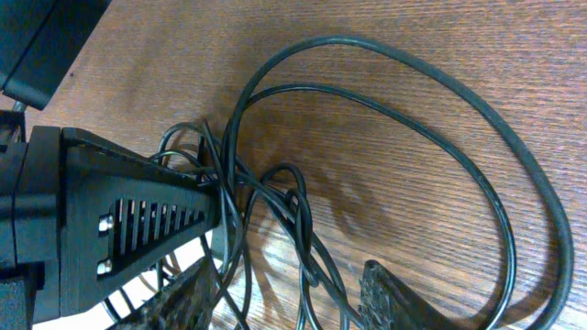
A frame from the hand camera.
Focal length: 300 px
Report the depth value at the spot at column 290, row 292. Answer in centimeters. 15.6 centimetres
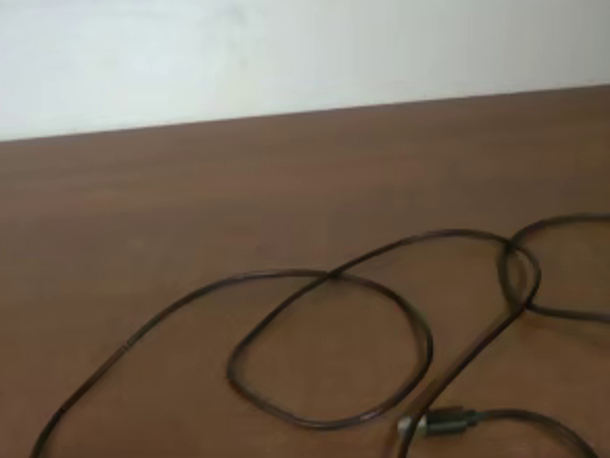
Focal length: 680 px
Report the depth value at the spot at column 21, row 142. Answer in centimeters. 64.6 centimetres
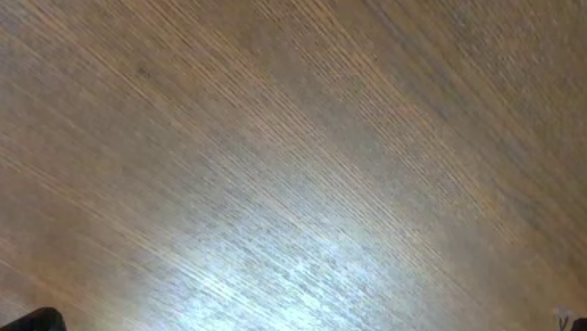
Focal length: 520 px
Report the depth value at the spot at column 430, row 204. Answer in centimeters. 30.3 centimetres
